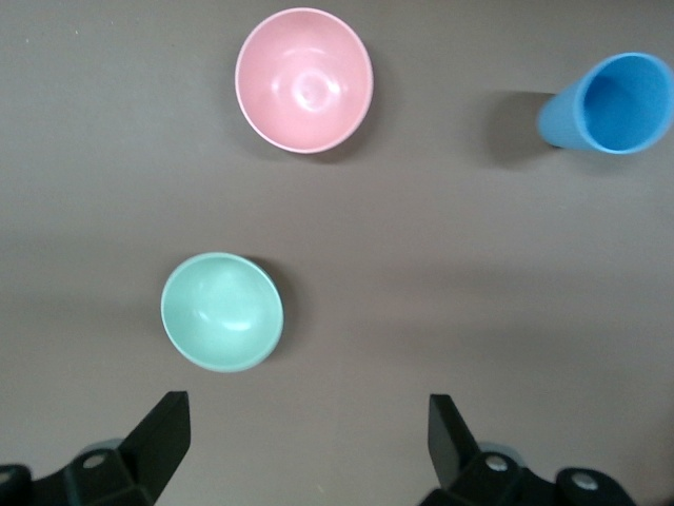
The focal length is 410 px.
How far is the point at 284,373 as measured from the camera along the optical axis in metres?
0.519

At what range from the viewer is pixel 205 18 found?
1.449 feet

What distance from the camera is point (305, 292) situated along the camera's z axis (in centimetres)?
49.7

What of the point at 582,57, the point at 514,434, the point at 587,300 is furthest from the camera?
the point at 514,434

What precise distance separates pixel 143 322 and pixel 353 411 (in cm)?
29.0

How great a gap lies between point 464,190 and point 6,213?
0.548 meters

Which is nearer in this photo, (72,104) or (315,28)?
(315,28)

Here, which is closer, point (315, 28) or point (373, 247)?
point (315, 28)

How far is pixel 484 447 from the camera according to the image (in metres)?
0.526

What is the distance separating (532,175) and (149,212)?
0.449 meters

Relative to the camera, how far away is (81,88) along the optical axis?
460mm

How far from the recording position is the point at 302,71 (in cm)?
43.5

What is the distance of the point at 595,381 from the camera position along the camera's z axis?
0.505 meters

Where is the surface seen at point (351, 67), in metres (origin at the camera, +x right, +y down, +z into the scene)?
(0.012, -0.190, 0.414)

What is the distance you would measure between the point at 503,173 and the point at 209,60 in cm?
35.4

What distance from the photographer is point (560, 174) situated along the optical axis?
46.0 centimetres

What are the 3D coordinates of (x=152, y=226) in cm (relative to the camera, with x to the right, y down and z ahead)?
(-22.5, -3.4, 48.8)

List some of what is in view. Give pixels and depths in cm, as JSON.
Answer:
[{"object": "pale green bowl", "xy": [221, 310], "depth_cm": 50.0}]
